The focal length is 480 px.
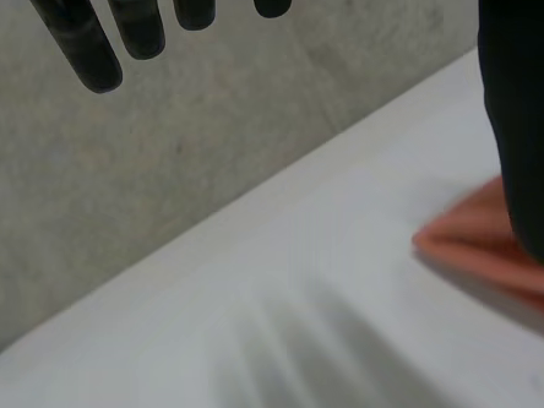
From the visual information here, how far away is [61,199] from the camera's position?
0.618 m

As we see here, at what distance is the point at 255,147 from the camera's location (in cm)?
66.6

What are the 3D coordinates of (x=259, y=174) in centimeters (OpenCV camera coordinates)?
(-1.8, -4.1, 67.3)

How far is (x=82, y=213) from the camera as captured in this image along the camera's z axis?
0.628 m

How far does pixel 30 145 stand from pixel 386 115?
0.456 meters

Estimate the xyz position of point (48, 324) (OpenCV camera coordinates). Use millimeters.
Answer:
(-287, 154, 627)

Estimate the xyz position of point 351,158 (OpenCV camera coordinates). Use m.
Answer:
(0.092, -0.053, 0.559)

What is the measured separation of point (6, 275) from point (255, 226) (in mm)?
338

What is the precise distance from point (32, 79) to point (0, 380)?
0.347 m

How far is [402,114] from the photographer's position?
60.4 cm

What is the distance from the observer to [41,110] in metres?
0.593

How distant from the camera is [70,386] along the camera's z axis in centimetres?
42.1

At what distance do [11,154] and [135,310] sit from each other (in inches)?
10.37

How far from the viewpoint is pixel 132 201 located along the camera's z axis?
0.640 meters

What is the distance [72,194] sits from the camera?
620mm

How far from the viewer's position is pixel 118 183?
2.070 ft

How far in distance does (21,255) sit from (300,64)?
443mm

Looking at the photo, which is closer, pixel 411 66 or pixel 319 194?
pixel 319 194

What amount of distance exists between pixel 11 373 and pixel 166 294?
20.2cm
